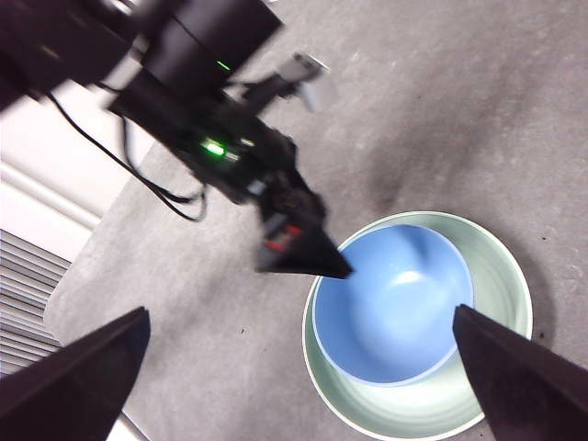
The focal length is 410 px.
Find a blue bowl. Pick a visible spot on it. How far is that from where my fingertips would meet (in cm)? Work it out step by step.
Where the fingertips would meet: pixel (304, 318), depth ≈ 12.3 cm
Blue bowl: pixel (382, 321), depth ≈ 38.5 cm
Forward = object depth − fingertip depth = 38.5 − 12.3 = 26.2 cm
Right of the fingertips ≈ 7.4 cm
Down from the fingertips ≈ 6.5 cm
Distance = √(forward² + right² + down²) = √(26.2² + 7.4² + 6.5²) = 28.0 cm
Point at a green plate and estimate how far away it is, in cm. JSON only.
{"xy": [435, 408], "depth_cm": 32.7}
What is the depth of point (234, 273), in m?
0.531
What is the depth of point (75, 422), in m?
0.089
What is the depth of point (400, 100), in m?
0.524
